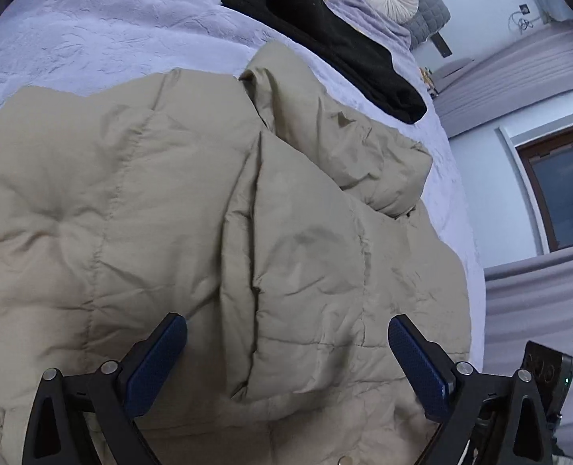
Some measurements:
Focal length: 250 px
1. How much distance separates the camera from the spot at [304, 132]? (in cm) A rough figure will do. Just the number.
18
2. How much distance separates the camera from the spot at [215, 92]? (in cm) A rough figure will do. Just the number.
15
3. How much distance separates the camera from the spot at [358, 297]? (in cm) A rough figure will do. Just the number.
16
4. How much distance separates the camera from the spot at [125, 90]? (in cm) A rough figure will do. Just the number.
12
